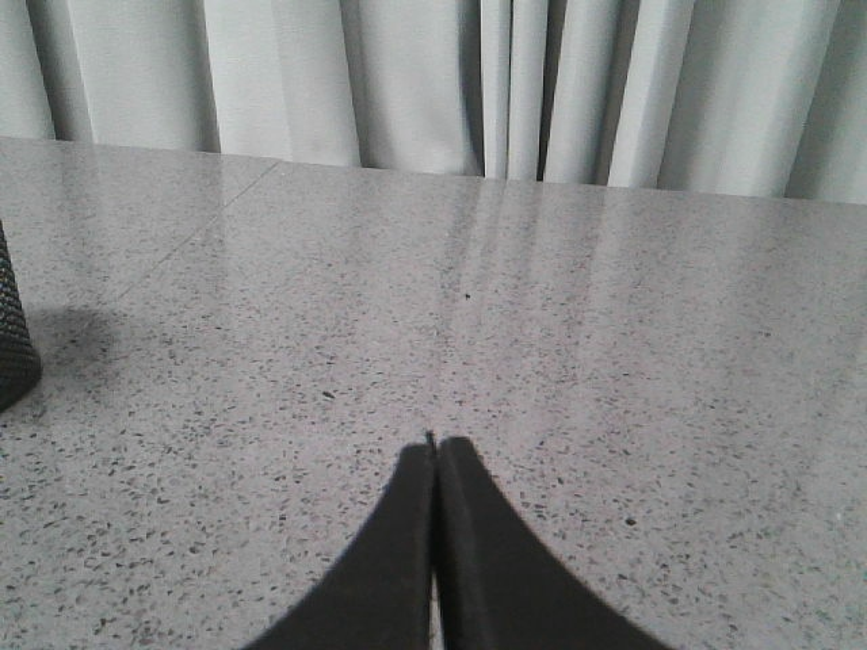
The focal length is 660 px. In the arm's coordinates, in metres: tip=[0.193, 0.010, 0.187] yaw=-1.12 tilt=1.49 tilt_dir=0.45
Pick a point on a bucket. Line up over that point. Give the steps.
Bucket: at (11, 332)
Where the gripper would land: below the image
Offset right in the image ≈ -0.163 m
Offset up in the image ≈ 0.140 m
Image right, in the arm's axes = (cos(yaw), sin(yaw)) = (cos(-1.12), sin(-1.12)) = (0.436, -0.900)
Image up, in the arm's axes = (-sin(yaw), cos(yaw)) = (0.900, 0.436)
Move = offset right * image right + offset up * image up = -0.163 * (0.436, -0.900) + 0.140 * (0.900, 0.436) = (0.055, 0.208) m
New position = tip + move = (0.193, 0.010) + (0.055, 0.208) = (0.248, 0.218) m
Length of the move = sqrt(0.055^2 + 0.208^2) = 0.215 m
Lined up before moving (within 0.02 m)? 0.215 >= 0.02, so no
